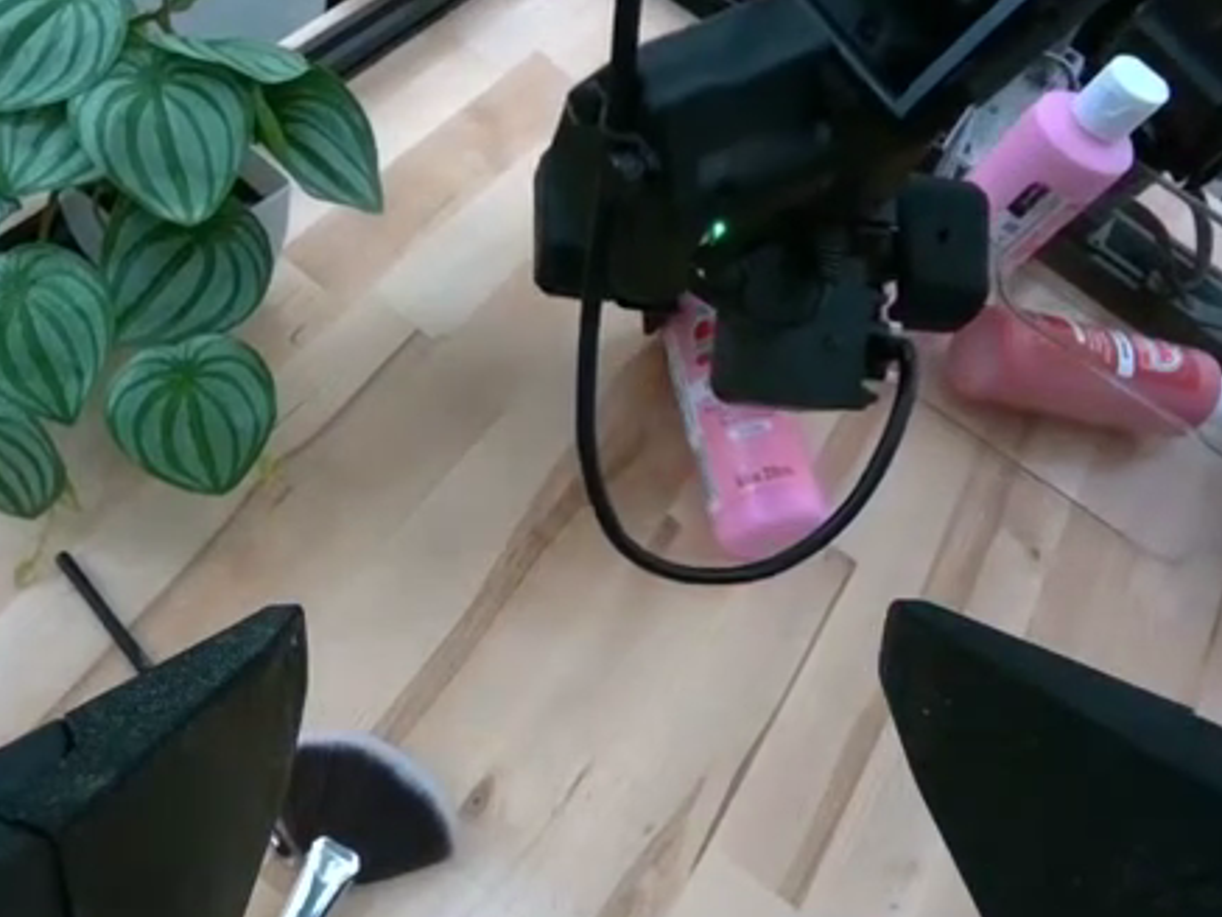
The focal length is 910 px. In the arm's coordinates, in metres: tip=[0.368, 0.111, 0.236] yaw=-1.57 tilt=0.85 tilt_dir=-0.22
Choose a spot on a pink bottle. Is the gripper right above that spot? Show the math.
Pink bottle: pixel (1055, 163)
Spot straight below the gripper: (378, 841)
Gap right in the image ~ 0.258 m
Gap up in the image ~ 0.263 m
Image right, in the arm's axes = (cos(yaw), sin(yaw)) = (cos(-1.57), sin(-1.57)) = (0.001, -1.000)
Image up, in the arm's axes = (-sin(yaw), cos(yaw)) = (1.000, 0.001)
Move = gap right * image right + gap up * image up = 0.258 * (0.001, -1.000) + 0.263 * (1.000, 0.001) = (0.263, -0.258) m
Target = tip + move = (0.368, 0.111) + (0.263, -0.258) = (0.631, -0.147) m
Distance to move = sqrt(0.263**2 + (-0.258)**2) = 0.368 m
Lined up (within 0.02 m)? 0.368 >= 0.02, so no
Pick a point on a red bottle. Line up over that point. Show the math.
Red bottle: pixel (1050, 364)
Spot straight below the gripper: (378, 841)
Gap right in the image ~ 0.323 m
Gap up in the image ~ 0.230 m
Image right, in the arm's axes = (cos(yaw), sin(yaw)) = (cos(-1.57), sin(-1.57)) = (0.001, -1.000)
Image up, in the arm's axes = (-sin(yaw), cos(yaw)) = (1.000, 0.001)
Move = gap right * image right + gap up * image up = 0.323 * (0.001, -1.000) + 0.230 * (1.000, 0.001) = (0.230, -0.323) m
Target = tip + move = (0.368, 0.111) + (0.230, -0.323) = (0.598, -0.212) m
Distance to move = sqrt(0.230**2 + (-0.323)**2) = 0.397 m
Lined up to begin with (within 0.02 m)? 0.397 >= 0.02, so no
